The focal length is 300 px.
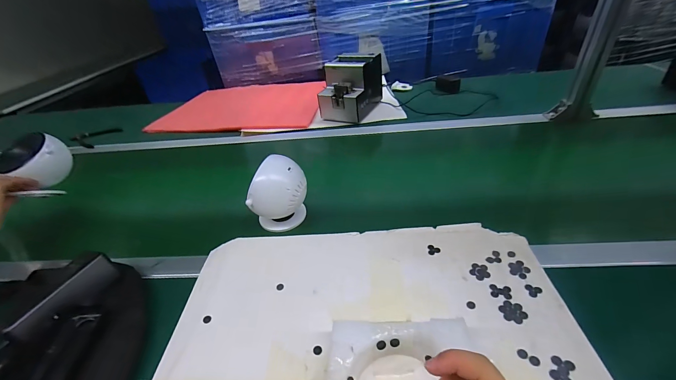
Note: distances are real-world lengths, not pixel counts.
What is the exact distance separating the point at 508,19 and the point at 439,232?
0.983 meters

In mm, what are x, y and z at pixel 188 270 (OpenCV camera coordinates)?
(-235, 126, 468)

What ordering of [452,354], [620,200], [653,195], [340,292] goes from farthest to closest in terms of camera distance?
[620,200], [653,195], [340,292], [452,354]

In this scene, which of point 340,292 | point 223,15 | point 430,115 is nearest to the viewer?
point 340,292

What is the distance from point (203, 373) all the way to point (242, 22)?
3.670 feet

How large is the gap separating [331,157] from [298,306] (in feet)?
3.007

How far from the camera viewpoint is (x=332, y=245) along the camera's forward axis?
1.548 feet

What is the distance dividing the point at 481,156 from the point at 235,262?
909 mm

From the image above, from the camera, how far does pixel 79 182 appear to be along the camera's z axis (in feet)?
2.178

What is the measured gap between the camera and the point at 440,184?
3.737ft

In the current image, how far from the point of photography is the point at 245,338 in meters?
0.373

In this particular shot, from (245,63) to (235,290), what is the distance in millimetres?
981

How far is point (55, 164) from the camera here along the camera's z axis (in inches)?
22.61

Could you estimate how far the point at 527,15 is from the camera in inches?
40.77

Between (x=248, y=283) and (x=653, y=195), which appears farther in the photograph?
(x=653, y=195)

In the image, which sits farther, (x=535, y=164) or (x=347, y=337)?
(x=535, y=164)

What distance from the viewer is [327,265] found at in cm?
44.6

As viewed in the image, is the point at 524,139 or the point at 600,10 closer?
the point at 600,10

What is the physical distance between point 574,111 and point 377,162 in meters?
0.653

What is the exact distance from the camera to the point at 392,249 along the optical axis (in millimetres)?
459

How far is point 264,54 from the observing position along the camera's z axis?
114.1 cm

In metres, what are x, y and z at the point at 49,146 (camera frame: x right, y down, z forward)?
(-0.546, -0.083, 0.562)

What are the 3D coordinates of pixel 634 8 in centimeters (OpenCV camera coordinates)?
(106.3, -65.0, 106.3)
